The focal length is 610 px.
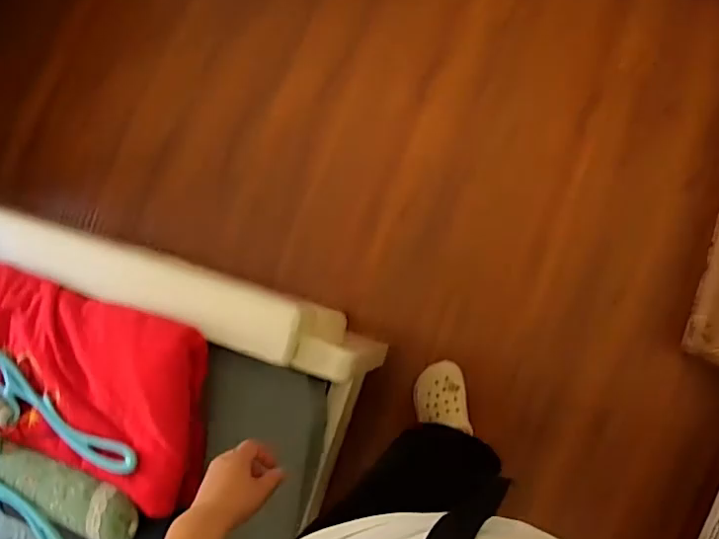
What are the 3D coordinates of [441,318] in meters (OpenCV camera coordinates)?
(0.165, 0.099, 1.224)

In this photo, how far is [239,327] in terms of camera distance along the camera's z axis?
2.590 ft

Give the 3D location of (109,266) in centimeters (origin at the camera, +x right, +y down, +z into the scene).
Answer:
(-36.9, -1.7, 84.7)

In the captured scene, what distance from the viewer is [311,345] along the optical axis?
0.804 metres

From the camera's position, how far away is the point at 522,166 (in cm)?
125.5

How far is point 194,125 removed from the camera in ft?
4.514

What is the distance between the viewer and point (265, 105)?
1351 mm

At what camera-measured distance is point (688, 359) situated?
45.00 inches

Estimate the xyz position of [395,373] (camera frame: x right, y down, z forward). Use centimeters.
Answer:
(7.3, 21.2, 122.6)

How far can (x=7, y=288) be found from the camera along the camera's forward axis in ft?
2.631

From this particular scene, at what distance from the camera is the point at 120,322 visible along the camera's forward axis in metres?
0.750

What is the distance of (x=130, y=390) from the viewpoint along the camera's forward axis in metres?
0.744

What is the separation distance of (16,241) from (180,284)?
0.311 metres
